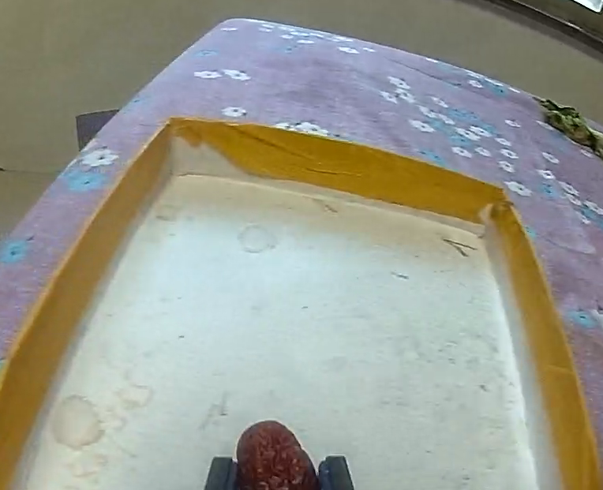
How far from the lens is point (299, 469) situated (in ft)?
0.35

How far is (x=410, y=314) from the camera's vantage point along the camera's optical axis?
25.7 centimetres

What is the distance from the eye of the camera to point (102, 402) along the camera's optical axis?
183 mm

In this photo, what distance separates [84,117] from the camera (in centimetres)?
97.0

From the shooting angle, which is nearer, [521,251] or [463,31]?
[521,251]

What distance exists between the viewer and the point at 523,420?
0.21 metres

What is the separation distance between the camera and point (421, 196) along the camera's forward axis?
32.3cm

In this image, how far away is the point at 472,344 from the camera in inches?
9.80

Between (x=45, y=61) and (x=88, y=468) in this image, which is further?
(x=45, y=61)

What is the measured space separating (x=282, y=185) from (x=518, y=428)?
0.684 feet

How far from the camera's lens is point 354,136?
42.0cm

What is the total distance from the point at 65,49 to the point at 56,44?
37 mm

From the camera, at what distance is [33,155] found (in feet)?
5.03

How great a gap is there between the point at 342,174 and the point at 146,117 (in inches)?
6.79

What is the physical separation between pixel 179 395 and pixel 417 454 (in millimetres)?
106

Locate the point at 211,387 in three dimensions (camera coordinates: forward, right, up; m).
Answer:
(0.199, -0.039, -0.061)

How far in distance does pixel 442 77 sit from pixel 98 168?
0.49 m

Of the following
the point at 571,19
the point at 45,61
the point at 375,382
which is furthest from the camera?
the point at 45,61

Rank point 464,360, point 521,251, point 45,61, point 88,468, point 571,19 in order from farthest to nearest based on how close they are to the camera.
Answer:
point 45,61
point 571,19
point 521,251
point 464,360
point 88,468

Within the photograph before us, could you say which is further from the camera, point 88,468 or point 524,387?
point 524,387

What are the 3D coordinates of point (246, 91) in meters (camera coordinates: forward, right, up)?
(0.451, -0.050, 0.149)

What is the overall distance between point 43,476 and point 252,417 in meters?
0.09

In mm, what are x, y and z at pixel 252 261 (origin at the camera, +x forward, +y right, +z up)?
(267, -27, -9)
